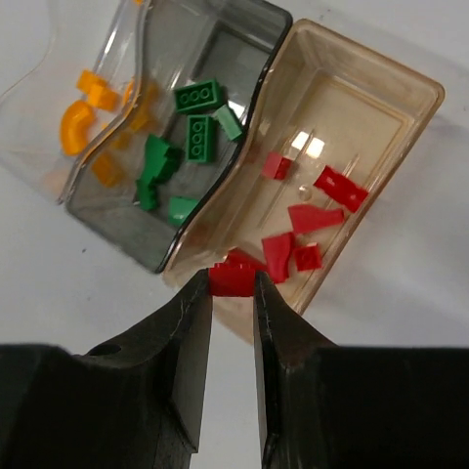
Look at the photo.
I'm curious, is the small green plastic brick seen at <200, 97> wider than 4cm? Answer yes or no.
no
In the image, to move the red lego seen at <332, 183> to the small green plastic brick seen at <200, 97>, is the direction down or up?
up
Using the red lego seen at <332, 183> as the anchor, say whether the small green plastic brick seen at <200, 97> is right or left of it in the image.
left
